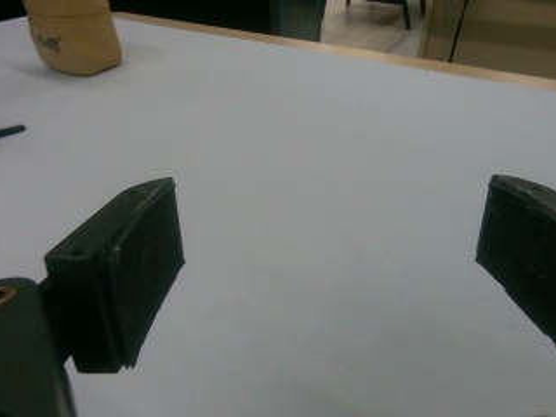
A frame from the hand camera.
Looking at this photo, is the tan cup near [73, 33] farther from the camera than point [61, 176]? Yes.
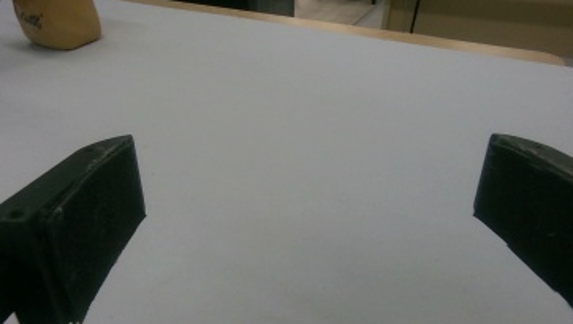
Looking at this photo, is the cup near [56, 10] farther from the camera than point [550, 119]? Yes.
